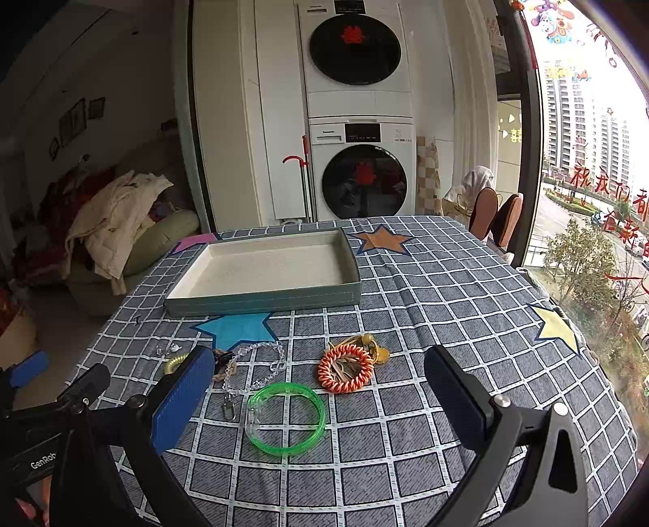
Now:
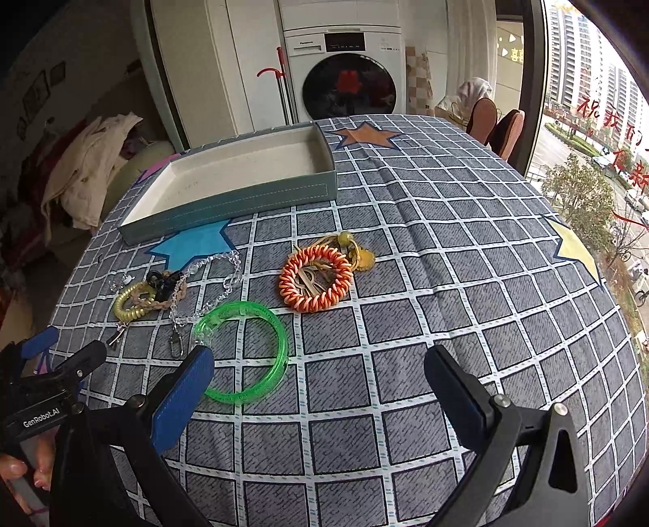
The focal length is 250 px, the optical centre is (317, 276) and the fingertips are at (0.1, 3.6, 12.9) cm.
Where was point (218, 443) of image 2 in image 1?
[266, 485]
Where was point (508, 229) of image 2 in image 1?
[496, 322]
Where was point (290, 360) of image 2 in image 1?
[326, 426]
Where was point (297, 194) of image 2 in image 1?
[328, 299]
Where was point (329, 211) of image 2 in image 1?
[354, 314]
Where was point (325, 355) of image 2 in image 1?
[352, 423]
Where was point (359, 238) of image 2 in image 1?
[377, 338]
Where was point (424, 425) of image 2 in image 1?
[425, 470]
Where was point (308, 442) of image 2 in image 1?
[340, 482]
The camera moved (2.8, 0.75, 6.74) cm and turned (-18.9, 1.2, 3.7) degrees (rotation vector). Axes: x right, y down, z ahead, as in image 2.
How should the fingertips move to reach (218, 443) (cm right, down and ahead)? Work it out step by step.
In image 1: (266, 485)
Lens distortion: too large to triangulate
Depth by eye ~ 12.3 cm
Right of the camera ~ -6.3 cm
Down from the camera ~ 10.6 cm
Offset = (right, down, depth) - fingertips = (-6.3, 10.6, 12.3) - (0.1, 3.6, 12.9) = (-6.4, 7.0, -0.6) cm
If I closed now, would that point be between the fingertips? no
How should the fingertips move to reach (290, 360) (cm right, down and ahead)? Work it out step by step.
In image 1: (326, 426)
Lens distortion: too large to triangulate
Depth by eye ~ 15.9 cm
Right of the camera ~ -1.8 cm
Down from the camera ~ 5.5 cm
Offset = (right, down, depth) - fingertips = (-1.8, 5.5, 15.9) - (0.1, 3.6, 12.9) = (-1.9, 1.9, 3.0) cm
If I closed now, would that point be between the fingertips? no
